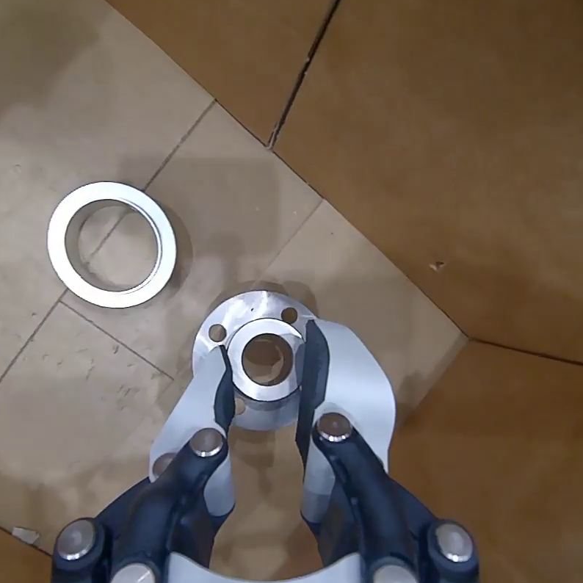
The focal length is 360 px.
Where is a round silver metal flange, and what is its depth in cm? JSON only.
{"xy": [87, 199], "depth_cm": 14.8}
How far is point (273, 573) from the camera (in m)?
0.203
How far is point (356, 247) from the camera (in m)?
0.180
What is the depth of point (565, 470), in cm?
11.8
